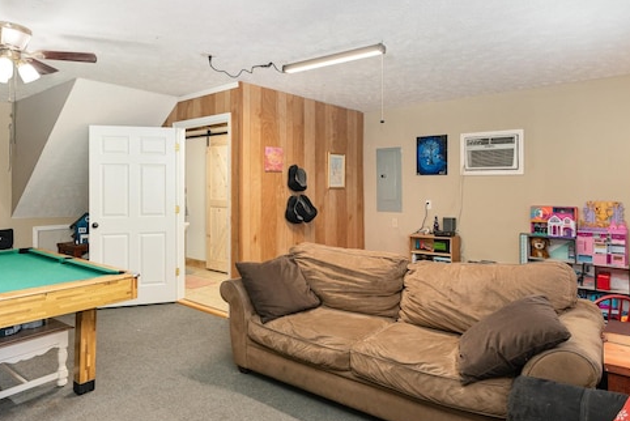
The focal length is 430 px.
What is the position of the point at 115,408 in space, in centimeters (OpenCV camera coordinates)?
(-123, 122, 260)

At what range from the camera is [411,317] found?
2832mm

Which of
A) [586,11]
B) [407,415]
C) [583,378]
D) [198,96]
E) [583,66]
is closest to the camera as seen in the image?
[583,378]

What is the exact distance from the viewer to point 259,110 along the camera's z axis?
4745 mm

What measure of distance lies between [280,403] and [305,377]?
229 millimetres

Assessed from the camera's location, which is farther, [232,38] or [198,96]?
[198,96]

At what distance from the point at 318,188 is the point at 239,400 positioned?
3273mm

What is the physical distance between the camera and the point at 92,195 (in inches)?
183

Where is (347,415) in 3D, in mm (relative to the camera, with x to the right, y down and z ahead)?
(188, 1220, 2555)

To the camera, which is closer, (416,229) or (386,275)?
(386,275)

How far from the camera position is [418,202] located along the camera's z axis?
582 cm

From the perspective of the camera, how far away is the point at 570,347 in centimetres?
189

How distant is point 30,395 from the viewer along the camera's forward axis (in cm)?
275

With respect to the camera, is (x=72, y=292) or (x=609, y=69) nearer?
(x=72, y=292)

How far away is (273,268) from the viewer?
3.15 m

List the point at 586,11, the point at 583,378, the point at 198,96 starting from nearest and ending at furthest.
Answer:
the point at 583,378 < the point at 586,11 < the point at 198,96

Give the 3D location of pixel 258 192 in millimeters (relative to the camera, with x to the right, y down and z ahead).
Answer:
(-630, -193, 4710)

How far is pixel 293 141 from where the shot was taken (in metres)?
5.17

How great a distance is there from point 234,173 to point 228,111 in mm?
676

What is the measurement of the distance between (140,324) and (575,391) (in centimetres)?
375

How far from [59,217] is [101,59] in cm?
303

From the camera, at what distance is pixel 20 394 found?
2.77 metres

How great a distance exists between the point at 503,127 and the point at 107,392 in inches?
189
